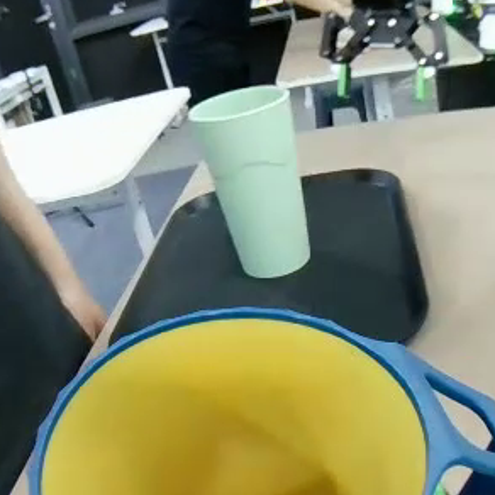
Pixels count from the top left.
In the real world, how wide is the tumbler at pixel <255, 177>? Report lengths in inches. 2.8 in
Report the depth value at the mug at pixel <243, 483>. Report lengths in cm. 15.7 cm
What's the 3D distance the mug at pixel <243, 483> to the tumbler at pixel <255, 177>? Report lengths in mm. 380 mm
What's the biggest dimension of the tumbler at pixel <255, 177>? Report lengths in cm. 17.6 cm
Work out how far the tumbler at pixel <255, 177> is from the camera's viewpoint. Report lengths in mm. 509 mm
